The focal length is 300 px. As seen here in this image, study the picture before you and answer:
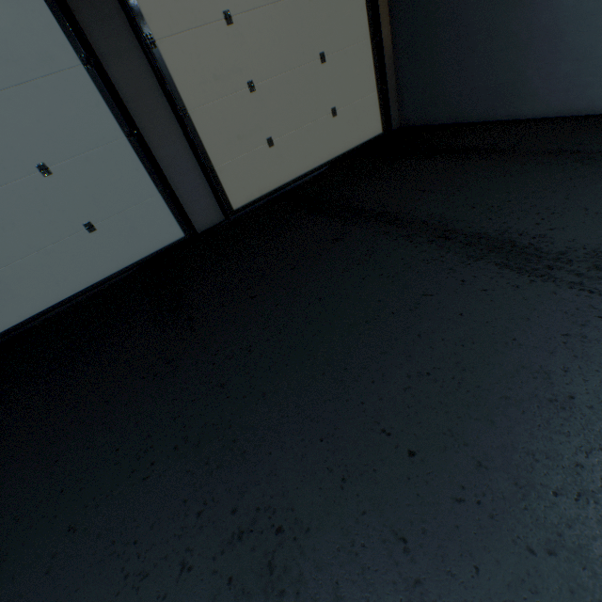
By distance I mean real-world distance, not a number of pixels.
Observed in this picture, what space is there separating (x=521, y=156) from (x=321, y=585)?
293 cm

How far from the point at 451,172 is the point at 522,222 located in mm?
1009

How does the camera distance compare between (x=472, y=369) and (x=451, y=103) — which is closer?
(x=472, y=369)

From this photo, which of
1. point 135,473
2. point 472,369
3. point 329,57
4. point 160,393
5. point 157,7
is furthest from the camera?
point 329,57

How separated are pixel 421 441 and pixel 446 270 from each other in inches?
37.1

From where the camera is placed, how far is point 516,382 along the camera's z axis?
1.04m

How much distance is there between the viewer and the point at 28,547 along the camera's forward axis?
1120mm

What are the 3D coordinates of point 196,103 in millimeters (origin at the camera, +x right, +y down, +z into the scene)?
(-971, -1825, 2787)

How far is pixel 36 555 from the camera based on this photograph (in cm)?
109

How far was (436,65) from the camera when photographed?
330cm

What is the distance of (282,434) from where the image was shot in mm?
1158

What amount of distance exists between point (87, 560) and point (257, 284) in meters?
1.51

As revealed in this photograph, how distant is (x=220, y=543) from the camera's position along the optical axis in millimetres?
940

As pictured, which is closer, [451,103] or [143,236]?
[143,236]

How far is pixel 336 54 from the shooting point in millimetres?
3270

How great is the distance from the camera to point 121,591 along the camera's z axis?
3.03 feet

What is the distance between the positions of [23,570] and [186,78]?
3.35 meters

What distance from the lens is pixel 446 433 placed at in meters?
0.98

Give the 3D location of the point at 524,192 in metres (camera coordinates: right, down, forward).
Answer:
(1.44, -0.70, 1.93)

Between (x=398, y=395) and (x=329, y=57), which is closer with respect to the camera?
(x=398, y=395)

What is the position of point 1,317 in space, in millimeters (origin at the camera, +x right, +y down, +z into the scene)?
(-2644, 145, 2656)

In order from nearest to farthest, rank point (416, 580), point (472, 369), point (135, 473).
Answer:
1. point (416, 580)
2. point (472, 369)
3. point (135, 473)

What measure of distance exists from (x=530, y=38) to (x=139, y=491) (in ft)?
13.8
